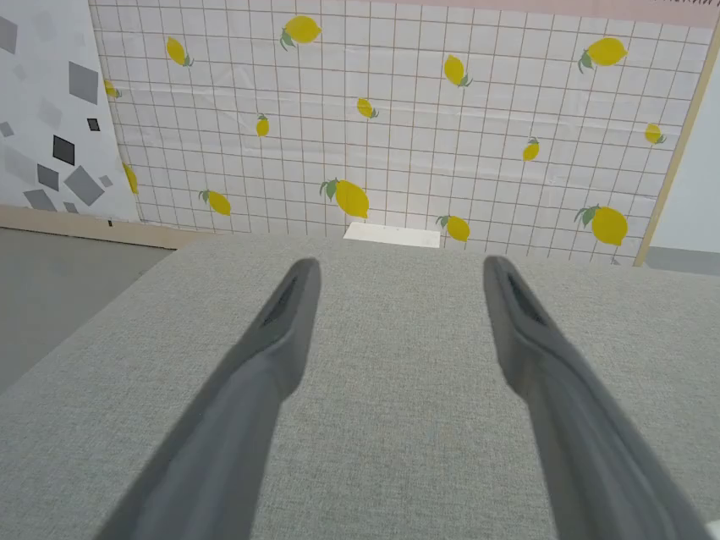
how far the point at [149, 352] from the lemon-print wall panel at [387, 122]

About 0.706 meters, straight-line.

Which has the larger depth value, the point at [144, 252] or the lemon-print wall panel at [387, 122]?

It's the point at [144, 252].

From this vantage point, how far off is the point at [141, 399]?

I'd estimate 0.290 meters.

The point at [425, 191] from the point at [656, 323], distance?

approx 0.653 meters

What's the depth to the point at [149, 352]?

Around 0.331 meters.

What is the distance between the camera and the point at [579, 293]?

I'd say 0.388 meters.

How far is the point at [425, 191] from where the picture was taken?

That's 0.947 meters.

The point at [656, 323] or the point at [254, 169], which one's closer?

Should be the point at [656, 323].

